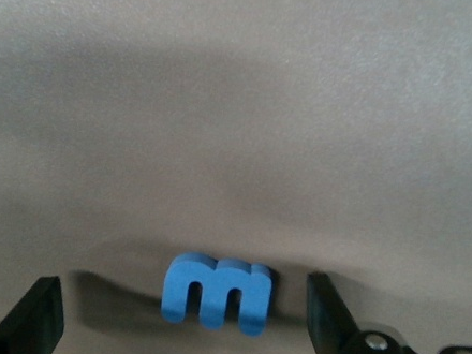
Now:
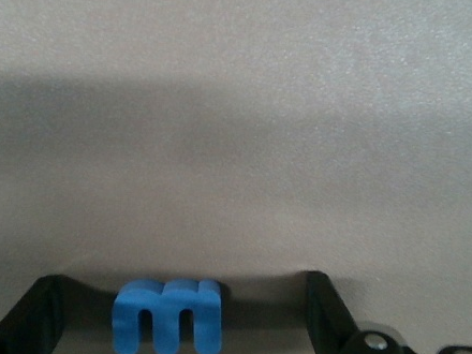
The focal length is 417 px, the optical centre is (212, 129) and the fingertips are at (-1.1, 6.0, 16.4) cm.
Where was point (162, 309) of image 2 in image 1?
[213, 284]
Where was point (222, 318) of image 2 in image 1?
[269, 302]
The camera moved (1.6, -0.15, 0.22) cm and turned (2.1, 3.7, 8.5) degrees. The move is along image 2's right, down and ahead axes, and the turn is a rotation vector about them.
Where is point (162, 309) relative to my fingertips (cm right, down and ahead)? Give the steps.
Same point in image 1: (213, 284)
Lens distortion: small
Without the rotation = (213, 284) rotated by (-2.1, -3.7, -8.5) degrees = (210, 302)
Disparity in x = 210 - 162 = 48 px
Pixels from centre = 210 - 212 = -2 px
Depth = (focal length * move right - pixels from centre * move ahead) / disparity = (417 * 1.6 - (-2) * 0.22) / 48 = (667.2 - (-0.44)) / 48 = 667.64 / 48 = 13.9 cm
Right of the camera = (x - centre x) * depth / focal length = (162 - 212) * 13.9 / 417 = -1.7 cm
Down from the camera = (y - centre y) * depth / focal length = (309 - 129) * 13.9 / 417 = 6.0 cm
From the fingertips = (right, down, depth) - fingertips = (-1.7, 6.0, 13.9) - (-1.1, 6.0, 16.4) = (-0.6, 0.0, -2.5) cm
Between the fingers? yes
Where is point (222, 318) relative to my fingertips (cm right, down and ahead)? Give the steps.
Same point in image 1: (269, 302)
Lens distortion: small
Without the rotation = (269, 302) rotated by (-2.1, -3.7, -8.5) degrees = (269, 310)
Disparity in x = 269 - 222 = 47 px
Pixels from centre = 269 - 212 = 57 px
Depth = (focal length * move right - pixels from centre * move ahead) / disparity = (417 * 1.6 - 57 * 0.22) / 47 = (667.2 - 12.54) / 47 = 654.66 / 47 = 13.9 cm
Right of the camera = (x - centre x) * depth / focal length = (222 - 212) * 13.9 / 417 = 0.3 cm
Down from the camera = (y - centre y) * depth / focal length = (318 - 129) * 13.9 / 417 = 6.3 cm
From the fingertips = (right, down, depth) - fingertips = (0.3, 6.3, 13.9) - (-1.1, 6.0, 16.4) = (1.4, 0.3, -2.5) cm
Between the fingers? maybe
